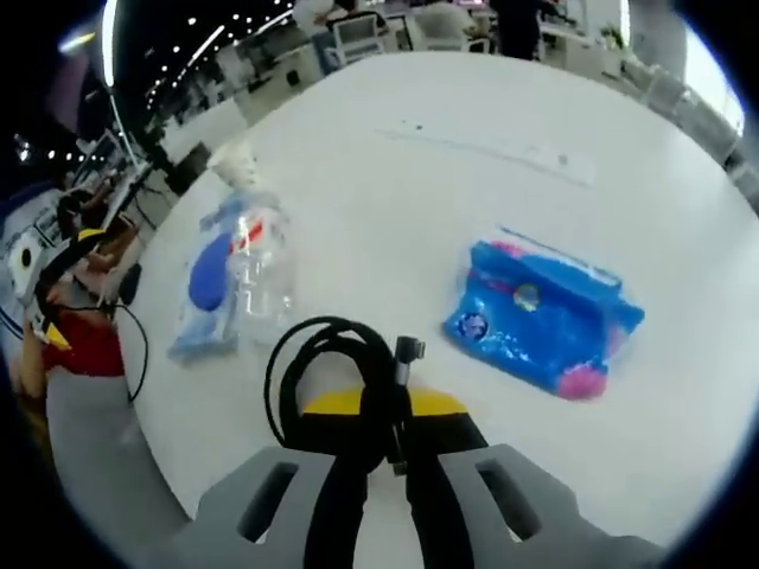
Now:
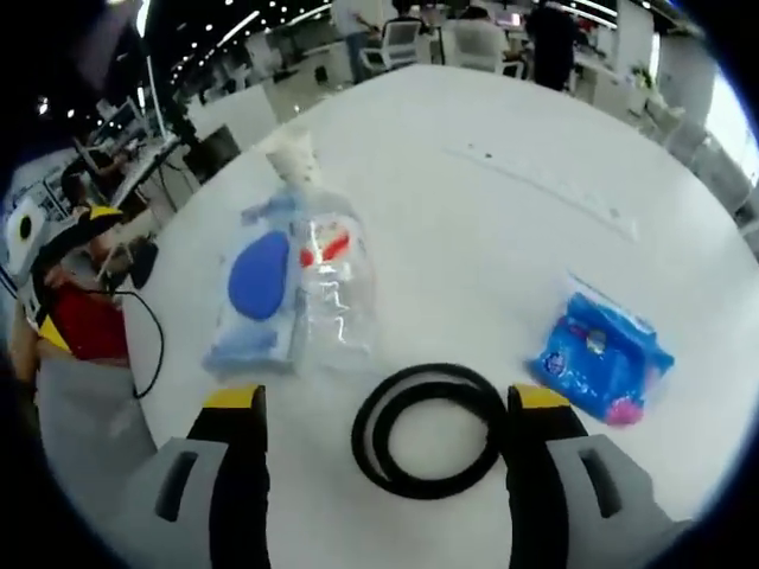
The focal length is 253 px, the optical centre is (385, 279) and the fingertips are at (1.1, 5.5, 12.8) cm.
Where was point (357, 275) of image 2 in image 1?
[276, 260]
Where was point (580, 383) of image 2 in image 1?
[509, 348]
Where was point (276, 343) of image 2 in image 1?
[216, 327]
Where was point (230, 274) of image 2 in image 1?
[191, 275]
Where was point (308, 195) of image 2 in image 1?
[253, 196]
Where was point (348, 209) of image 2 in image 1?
[273, 202]
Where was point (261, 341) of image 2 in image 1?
[206, 327]
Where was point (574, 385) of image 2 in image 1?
[502, 351]
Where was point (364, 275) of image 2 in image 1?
[283, 259]
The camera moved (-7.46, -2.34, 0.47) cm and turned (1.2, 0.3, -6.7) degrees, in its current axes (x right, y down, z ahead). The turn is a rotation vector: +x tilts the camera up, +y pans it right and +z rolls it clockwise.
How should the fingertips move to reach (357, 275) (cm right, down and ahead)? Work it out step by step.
Match in image 1: (276, 260)
Lens distortion: too large to triangulate
Depth by eye ≈ 18.2 cm
Right of the camera = (x - centre x) · depth / focal length = (357 - 385) · 18.2 / 253 = -2.0 cm
Down from the camera = (y - centre y) · depth / focal length = (275 - 279) · 18.2 / 253 = -0.3 cm
Offset = (right, down, depth) - fingertips = (-2.0, -0.3, 18.2) - (1.1, 5.5, 12.8) = (-3.1, -5.8, 5.4) cm
Between the fingers? no
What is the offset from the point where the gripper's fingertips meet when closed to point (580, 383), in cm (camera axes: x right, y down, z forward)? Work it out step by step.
Match in image 1: (509, 348)
Lens distortion: too large to triangulate
Depth by eye ≈ 13.6 cm
Right of the camera ≈ 14.8 cm
Down from the camera ≈ 7.9 cm
Offset = (right, down, depth) - fingertips = (14.8, 7.9, 13.6) - (1.1, 5.5, 12.8) = (13.7, 2.4, 0.8) cm
Between the fingers? no
